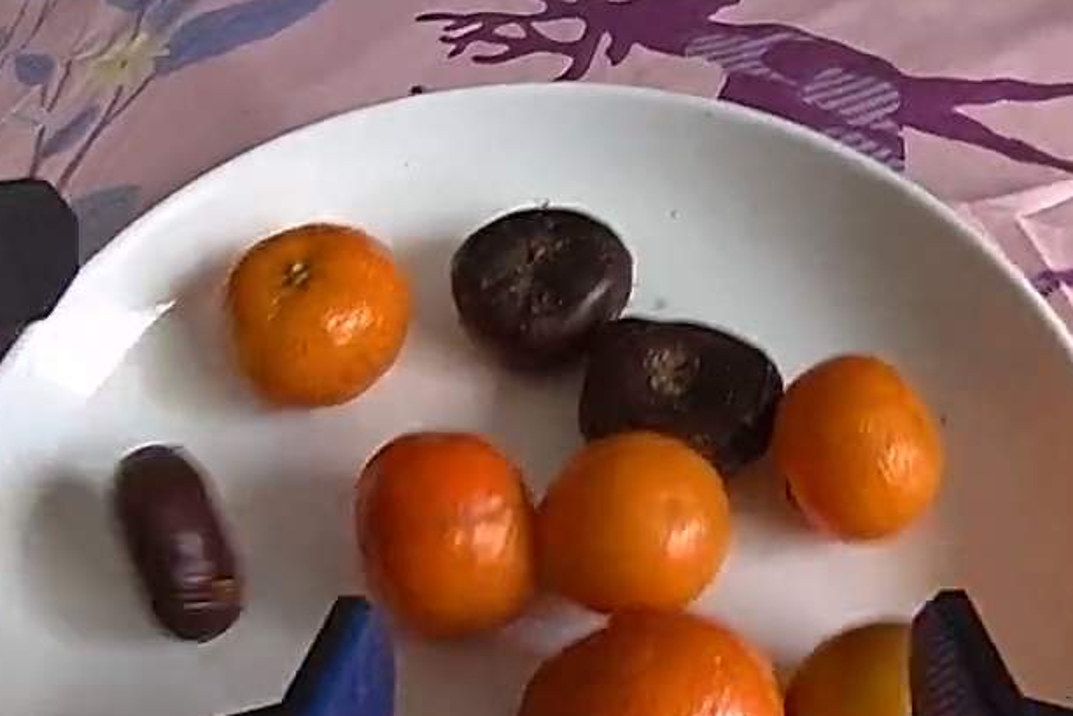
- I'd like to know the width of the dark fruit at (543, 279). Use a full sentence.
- The dark fruit at (543, 279) has a width of 4.0 centimeters.
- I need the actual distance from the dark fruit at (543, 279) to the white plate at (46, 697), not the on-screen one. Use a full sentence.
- The direct distance between the dark fruit at (543, 279) and the white plate at (46, 697) works out to 14.6 centimeters.
